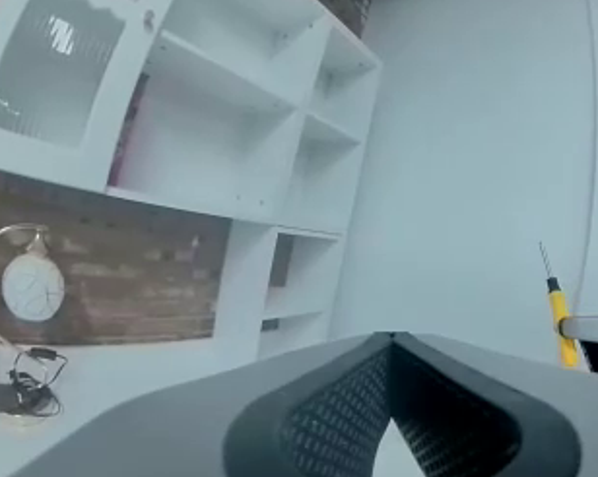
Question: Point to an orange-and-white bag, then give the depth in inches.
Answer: Not in the image

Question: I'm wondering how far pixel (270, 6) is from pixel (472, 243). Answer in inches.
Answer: 39.9 inches

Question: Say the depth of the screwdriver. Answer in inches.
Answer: 10.2 inches

